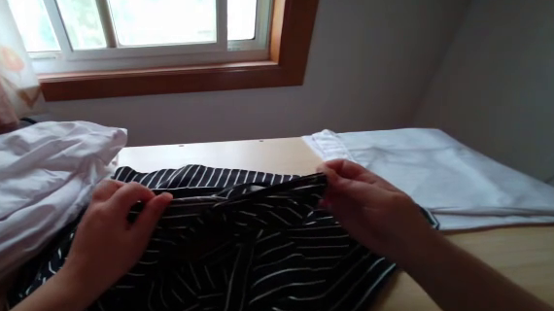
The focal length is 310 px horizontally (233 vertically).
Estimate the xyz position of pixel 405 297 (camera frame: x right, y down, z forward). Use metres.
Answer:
(0.126, 0.191, 0.339)

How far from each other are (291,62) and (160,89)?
48.1 cm

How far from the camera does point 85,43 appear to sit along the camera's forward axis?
5.156ft

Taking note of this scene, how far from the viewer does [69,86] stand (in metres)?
0.946

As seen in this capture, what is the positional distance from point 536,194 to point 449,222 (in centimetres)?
16.6

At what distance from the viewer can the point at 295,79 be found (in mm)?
1218

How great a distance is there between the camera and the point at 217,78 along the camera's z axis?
44.63 inches

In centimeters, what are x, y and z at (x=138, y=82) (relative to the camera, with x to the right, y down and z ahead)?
(-46.7, -33.5, 101.6)

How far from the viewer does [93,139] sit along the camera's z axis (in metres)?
0.440

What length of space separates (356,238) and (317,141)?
0.404 m

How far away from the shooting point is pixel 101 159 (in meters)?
0.484

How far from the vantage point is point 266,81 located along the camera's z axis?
118.2cm

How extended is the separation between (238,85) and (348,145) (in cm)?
65.5

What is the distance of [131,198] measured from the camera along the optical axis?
0.839ft

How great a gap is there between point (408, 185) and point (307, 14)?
0.850 m

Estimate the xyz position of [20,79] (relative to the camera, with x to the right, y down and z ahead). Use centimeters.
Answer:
(-78.7, -32.5, 84.1)

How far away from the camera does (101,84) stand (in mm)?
976
